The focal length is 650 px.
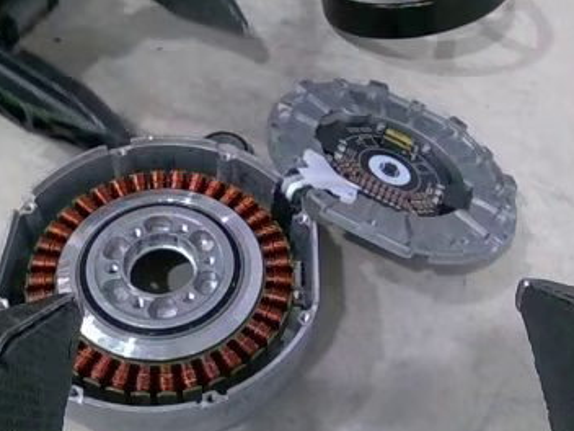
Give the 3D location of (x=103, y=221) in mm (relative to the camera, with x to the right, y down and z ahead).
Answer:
(-57, 2, 195)

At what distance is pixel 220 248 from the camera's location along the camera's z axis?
0.194m

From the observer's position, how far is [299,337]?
0.178 m

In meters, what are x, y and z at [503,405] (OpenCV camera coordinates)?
(0.064, 0.056, 0.189)

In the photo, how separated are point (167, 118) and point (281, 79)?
5.3 cm

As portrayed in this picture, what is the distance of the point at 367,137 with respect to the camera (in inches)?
9.63

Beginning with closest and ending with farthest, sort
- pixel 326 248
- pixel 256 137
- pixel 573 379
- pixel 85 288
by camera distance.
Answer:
pixel 573 379 → pixel 85 288 → pixel 326 248 → pixel 256 137

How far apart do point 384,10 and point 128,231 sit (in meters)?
0.161

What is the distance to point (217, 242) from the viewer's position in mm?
195

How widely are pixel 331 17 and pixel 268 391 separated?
18.8cm

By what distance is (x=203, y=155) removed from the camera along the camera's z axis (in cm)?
21.4

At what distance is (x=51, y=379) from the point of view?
0.084m

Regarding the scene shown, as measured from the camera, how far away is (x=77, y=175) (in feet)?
0.668

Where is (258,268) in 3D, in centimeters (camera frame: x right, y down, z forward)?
(-0.9, 1.6, 19.1)

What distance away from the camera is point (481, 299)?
0.212 m

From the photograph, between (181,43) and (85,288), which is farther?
(181,43)

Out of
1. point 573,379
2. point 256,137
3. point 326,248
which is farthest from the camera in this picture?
point 256,137

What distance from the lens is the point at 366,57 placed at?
0.290 meters

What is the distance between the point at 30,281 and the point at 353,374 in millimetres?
101

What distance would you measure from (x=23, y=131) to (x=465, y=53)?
19.2 cm

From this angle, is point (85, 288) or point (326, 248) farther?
point (326, 248)

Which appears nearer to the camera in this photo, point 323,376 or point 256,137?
point 323,376

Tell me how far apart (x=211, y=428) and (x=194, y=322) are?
0.099 feet
